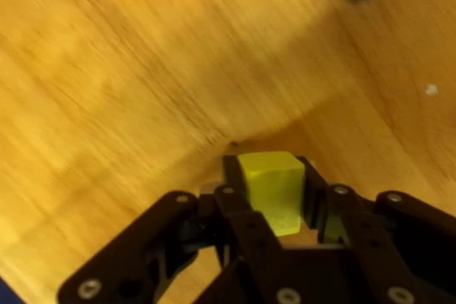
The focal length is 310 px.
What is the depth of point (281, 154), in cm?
16.8
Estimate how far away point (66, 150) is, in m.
0.221
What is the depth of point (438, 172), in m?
0.183
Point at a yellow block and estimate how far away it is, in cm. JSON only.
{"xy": [272, 169], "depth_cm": 14.6}
